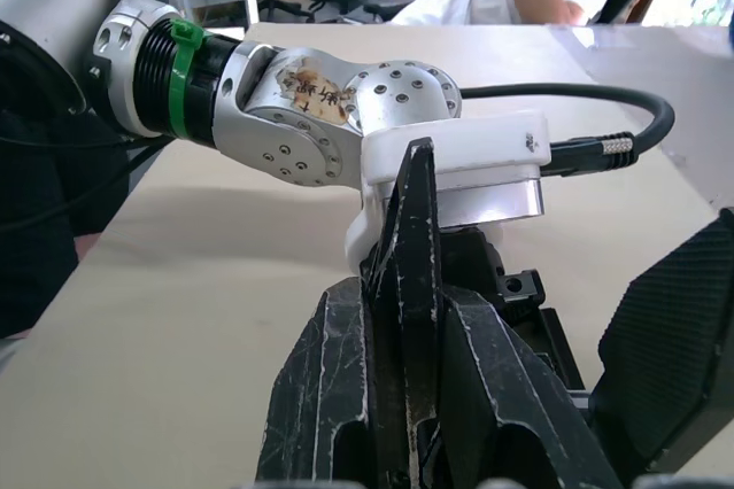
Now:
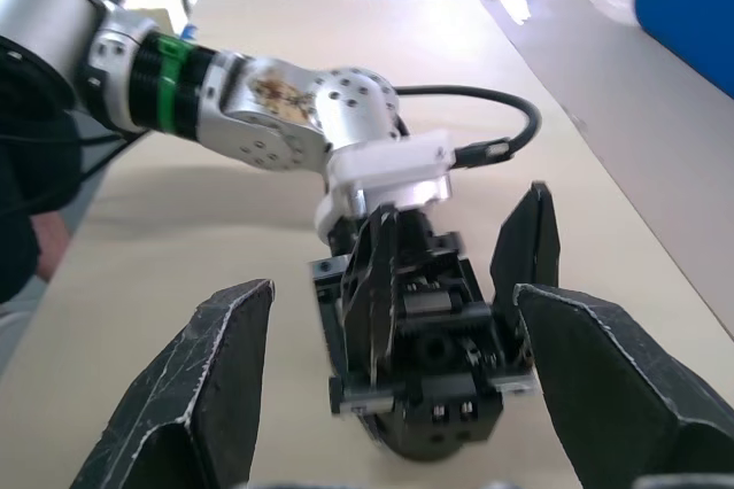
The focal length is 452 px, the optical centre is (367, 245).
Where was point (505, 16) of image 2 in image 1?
[578, 45]
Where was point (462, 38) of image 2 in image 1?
[530, 65]
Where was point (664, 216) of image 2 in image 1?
out of view
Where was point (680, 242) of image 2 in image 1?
out of view
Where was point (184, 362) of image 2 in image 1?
on the gripper
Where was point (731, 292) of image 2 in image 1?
out of view
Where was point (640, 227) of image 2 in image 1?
out of view
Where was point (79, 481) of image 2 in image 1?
on the gripper
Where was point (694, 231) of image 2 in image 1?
out of view
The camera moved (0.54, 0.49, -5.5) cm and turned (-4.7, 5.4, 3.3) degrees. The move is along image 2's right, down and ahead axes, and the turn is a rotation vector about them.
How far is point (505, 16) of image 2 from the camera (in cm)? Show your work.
Match in image 1: (578, 45)
Lens distortion: small
With the camera's turn undone = (578, 45) rotated by (4.7, -5.4, -3.3) degrees = (523, -3)
Parallax in y = -3 - 16 = -19 px
Pixels from centre = -3 - 245 = -248 px
Depth = (focal length * move down - pixels from centre * move ahead) / parallax = (452 * 0.49 - (-248) * (-5.5)) / (-19) = (221.48 - 1364) / (-19) = -1142.52 / (-19) = 60.1 cm
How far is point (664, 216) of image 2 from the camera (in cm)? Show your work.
Match in image 1: out of view, so can't triangulate
Estimated depth: about 31.3 cm
